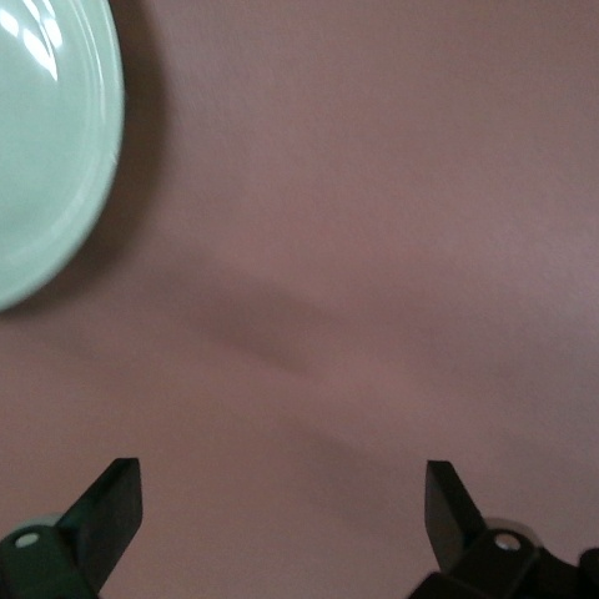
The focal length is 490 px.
Query: Relative to my gripper, is the green plate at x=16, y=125 on the left or the right?
Result: Left
Query: What's the approach distance from the fingertips to the green plate?
Result: Around 6.3 centimeters
